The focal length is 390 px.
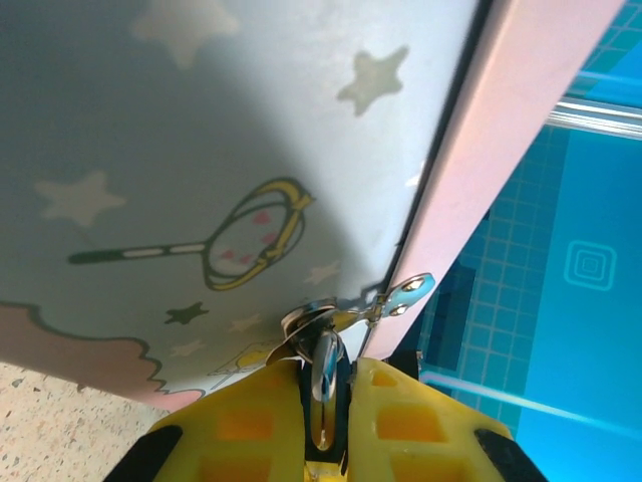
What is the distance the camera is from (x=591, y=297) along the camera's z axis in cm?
64.0

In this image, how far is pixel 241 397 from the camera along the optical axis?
0.07 metres

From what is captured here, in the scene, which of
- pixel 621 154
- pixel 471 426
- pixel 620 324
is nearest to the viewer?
pixel 471 426

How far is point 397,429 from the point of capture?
0.229ft

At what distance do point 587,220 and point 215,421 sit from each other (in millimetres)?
766

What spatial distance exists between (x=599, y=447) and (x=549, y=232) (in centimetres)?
34.2

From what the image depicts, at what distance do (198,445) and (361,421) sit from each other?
0.088ft

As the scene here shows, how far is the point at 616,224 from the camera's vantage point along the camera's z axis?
2.153 ft

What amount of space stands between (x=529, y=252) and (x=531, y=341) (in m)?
0.15

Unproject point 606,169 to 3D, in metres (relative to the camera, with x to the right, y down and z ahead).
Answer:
(0.499, -0.124, 0.675)

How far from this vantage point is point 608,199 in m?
0.67

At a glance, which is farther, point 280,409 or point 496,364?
point 496,364

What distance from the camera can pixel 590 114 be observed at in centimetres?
67.1

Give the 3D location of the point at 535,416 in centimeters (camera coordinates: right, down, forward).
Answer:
(34.3, 28.1, 61.9)

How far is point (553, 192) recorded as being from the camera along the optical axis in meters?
0.68

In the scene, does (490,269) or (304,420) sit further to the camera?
(490,269)

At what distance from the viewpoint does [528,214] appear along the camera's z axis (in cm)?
67.9
